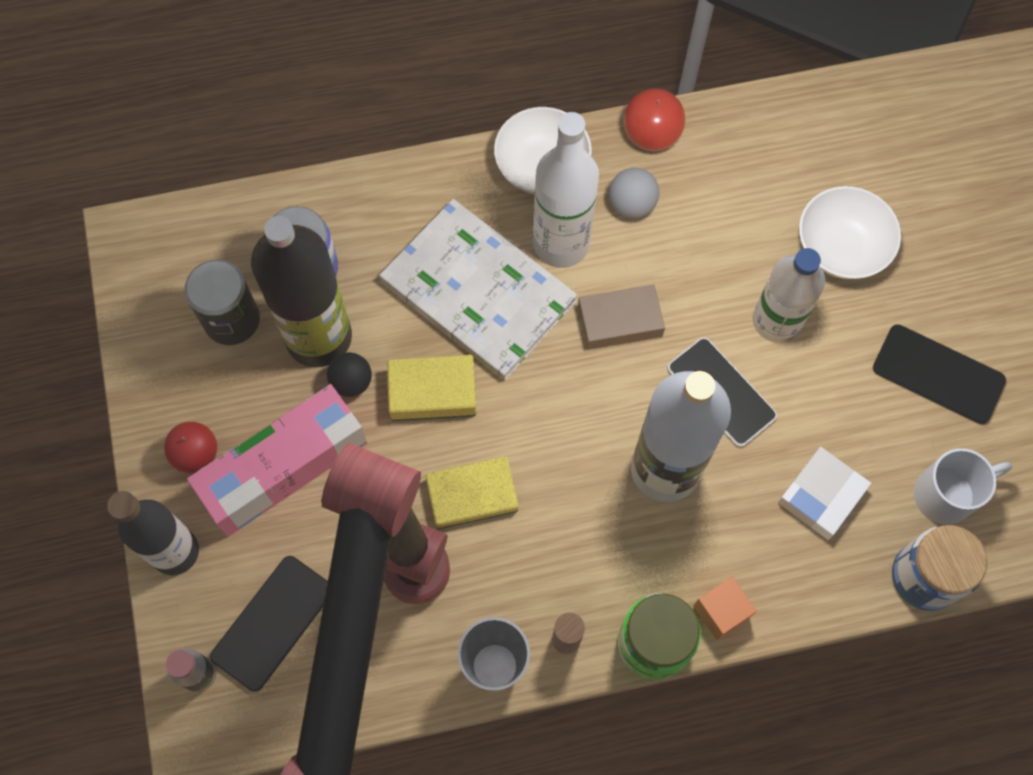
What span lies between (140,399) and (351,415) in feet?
0.953

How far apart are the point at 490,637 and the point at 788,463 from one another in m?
0.437

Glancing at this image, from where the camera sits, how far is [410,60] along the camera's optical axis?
2.665m

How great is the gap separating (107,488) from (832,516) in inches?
53.95

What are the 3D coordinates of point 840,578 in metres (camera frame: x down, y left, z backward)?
(0.233, -0.395, -1.588)

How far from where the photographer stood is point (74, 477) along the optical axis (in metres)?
2.368

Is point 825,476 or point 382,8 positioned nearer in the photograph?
point 825,476

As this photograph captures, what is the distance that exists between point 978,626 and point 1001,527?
752 mm

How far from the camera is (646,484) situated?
1.584 meters

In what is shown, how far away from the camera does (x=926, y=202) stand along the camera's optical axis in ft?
5.769

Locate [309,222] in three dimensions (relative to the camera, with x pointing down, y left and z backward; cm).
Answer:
(-20.6, 25.9, -162.7)

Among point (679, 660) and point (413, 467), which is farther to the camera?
point (413, 467)

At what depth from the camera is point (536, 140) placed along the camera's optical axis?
5.845 feet

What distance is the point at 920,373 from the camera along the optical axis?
5.472 feet

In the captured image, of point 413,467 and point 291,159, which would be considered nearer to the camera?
point 413,467

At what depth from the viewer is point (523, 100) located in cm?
263.6

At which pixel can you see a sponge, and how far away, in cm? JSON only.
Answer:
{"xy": [431, 387], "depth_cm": 162.5}

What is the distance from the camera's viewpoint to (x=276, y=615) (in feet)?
5.119
